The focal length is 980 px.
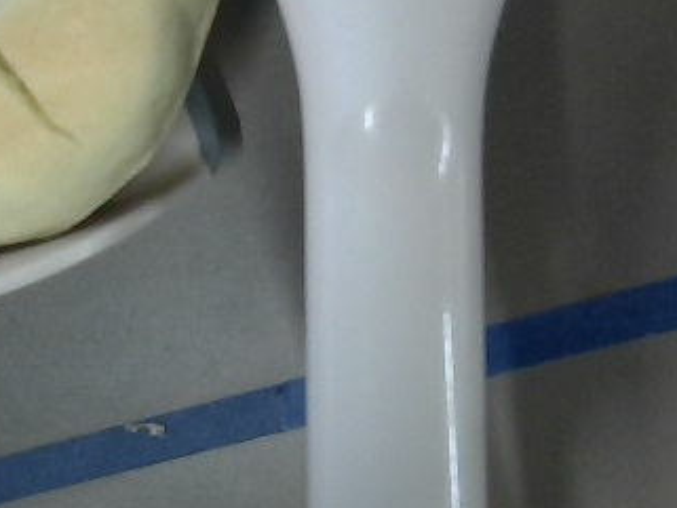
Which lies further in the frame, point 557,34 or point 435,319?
point 557,34

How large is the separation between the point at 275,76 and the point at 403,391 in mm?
79

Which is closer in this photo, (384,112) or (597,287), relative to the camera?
(384,112)

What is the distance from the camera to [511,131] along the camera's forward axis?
17.8 centimetres

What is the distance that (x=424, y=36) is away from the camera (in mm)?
120

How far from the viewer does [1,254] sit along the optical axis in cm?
16.6

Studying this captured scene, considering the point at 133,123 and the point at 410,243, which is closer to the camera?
the point at 410,243

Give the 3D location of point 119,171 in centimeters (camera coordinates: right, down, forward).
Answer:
(-3.6, -1.3, 16.0)

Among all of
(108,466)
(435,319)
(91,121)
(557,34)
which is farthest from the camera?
(108,466)

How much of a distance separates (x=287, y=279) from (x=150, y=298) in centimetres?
2.7

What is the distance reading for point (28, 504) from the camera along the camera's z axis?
7.91 inches

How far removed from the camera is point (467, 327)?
12.1 cm

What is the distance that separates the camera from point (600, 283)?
18.3cm

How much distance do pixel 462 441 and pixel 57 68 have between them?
85 mm

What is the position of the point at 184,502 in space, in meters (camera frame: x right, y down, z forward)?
(-0.032, 0.051, 0.198)

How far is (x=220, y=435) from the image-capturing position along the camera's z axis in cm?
19.4

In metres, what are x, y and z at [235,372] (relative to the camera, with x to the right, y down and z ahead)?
(-0.020, 0.023, 0.191)

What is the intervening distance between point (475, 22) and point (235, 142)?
0.07 metres

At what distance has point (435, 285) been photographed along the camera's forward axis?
12.0 cm

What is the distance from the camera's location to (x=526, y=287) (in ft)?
0.60

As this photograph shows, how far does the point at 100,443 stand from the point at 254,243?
5.3 cm

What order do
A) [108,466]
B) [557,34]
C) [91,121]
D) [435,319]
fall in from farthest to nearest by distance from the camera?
1. [108,466]
2. [557,34]
3. [91,121]
4. [435,319]

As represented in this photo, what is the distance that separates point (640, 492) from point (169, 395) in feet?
0.31
